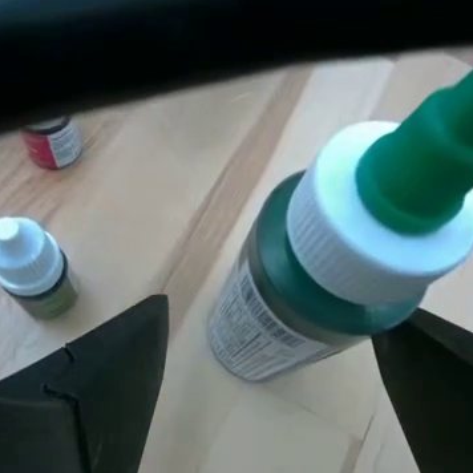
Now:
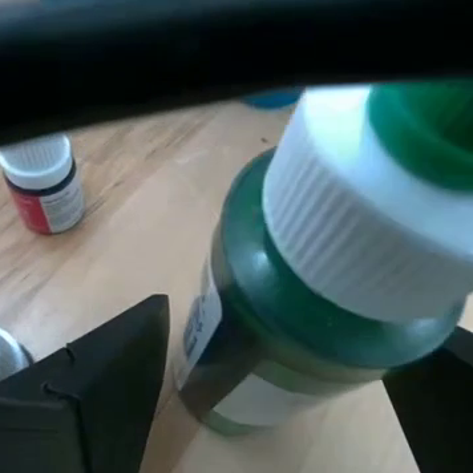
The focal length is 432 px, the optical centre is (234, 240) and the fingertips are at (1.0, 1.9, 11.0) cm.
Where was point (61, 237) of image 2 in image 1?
[66, 170]
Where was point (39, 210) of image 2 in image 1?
[46, 147]
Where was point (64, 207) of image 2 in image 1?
[66, 144]
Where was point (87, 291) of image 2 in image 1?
[92, 214]
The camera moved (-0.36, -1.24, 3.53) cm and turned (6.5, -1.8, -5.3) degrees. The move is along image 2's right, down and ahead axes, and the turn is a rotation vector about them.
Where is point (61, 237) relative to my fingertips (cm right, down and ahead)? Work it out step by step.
Same point in image 1: (66, 170)
Lens distortion: small
With the camera's turn undone = (66, 170) rotated by (-6.5, 1.8, 5.3) degrees = (88, 206)
Shift in y = 206 - 237 = -31 px
Pixels from centre = 206 - 240 = -34 px
Depth = (focal length * move down - pixels from centre * move ahead) / shift = (432 * (-1.24) - (-34) * 3.53) / (-31) = (-535.68 - (-120.02)) / (-31) = -415.66 / (-31) = 13.4 cm
Right of the camera = (x - centre x) * depth / focal length = (61 - 234) * 13.4 / 432 = -5.4 cm
Down from the camera = (y - centre y) * depth / focal length = (237 - 240) * 13.4 / 432 = -0.1 cm
From the fingertips = (right, down, depth) - fingertips = (-5.4, -0.1, 13.4) - (1.0, 1.9, 11.0) = (-6.4, -2.0, 2.4) cm
If I closed now, would that point be between the fingertips? no
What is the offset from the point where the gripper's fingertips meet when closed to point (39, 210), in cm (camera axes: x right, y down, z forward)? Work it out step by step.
Same point in image 1: (46, 147)
Lens distortion: small
With the camera's turn undone = (46, 147) rotated by (-6.5, 1.8, 5.3) degrees = (72, 182)
Shift in x = 72 - 39 = 33 px
Pixels from centre = 72 - 234 = -162 px
Depth = (focal length * move right - pixels from centre * move ahead) / shift = (432 * (-0.36) - (-162) * 3.53) / 33 = (-155.52 - (-571.86)) / 33 = 416.34 / 33 = 12.6 cm
Right of the camera = (x - centre x) * depth / focal length = (39 - 234) * 12.6 / 432 = -5.7 cm
Down from the camera = (y - centre y) * depth / focal length = (210 - 240) * 12.6 / 432 = -0.9 cm
From the fingertips = (right, down, depth) - fingertips = (-5.7, -0.9, 12.6) - (1.0, 1.9, 11.0) = (-6.7, -2.8, 1.6) cm
If I closed now, would that point be between the fingertips? no
